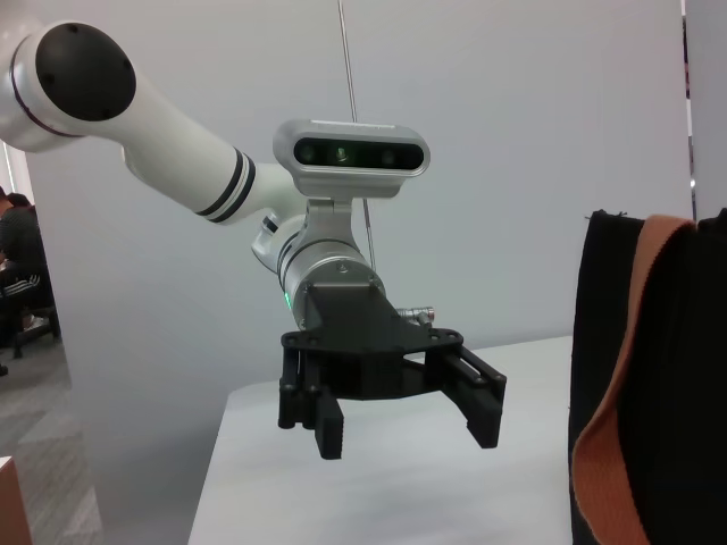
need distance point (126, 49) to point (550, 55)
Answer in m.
Going straight from point (126, 49) to point (550, 55) covers 0.502 meters.
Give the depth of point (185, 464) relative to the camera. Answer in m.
From the viewpoint of this photo, point (185, 464) is 0.900 meters away.
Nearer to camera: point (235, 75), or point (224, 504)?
From the camera's viewpoint, the closer of point (235, 75) and point (224, 504) is point (224, 504).
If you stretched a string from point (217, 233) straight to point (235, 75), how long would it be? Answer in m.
The Euclidean distance from point (217, 233) to point (235, 75) measures 0.190 meters.
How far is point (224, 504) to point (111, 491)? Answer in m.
distance from point (224, 504) to point (111, 491) is roughly 0.370 meters
